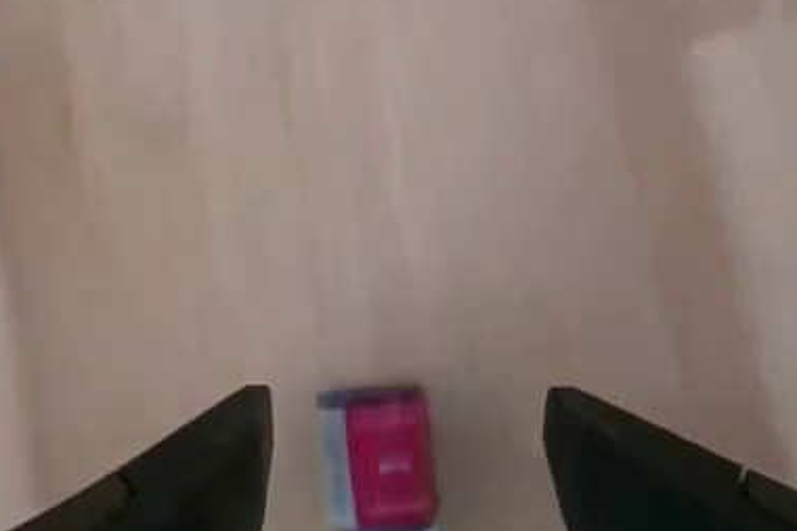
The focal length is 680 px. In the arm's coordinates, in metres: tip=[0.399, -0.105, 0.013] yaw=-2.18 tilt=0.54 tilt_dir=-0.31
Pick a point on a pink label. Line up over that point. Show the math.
Pink label: at (378, 477)
Going straight down, the gripper lands at: (417, 422)
Error right in the image ≈ -0.007 m
Error up in the image ≈ -0.010 m
Image right, in the arm's axes = (cos(yaw), sin(yaw)) = (cos(-2.18), sin(-2.18)) = (-0.572, -0.820)
Image up, in the arm's axes = (-sin(yaw), cos(yaw)) = (0.820, -0.572)
Move = error right × image right + error up × image up = -0.007 × (-0.572, -0.820) + (-0.010) × (0.820, -0.572) = (-0.004, 0.011) m
Goal = tip + move = (0.399, -0.105) + (-0.004, 0.011) = (0.395, -0.094) m
Distance to move = √((-0.004)² + 0.011²) = 0.012 m
Lined up already (within 0.02 m)? 0.012 < 0.02, so yes
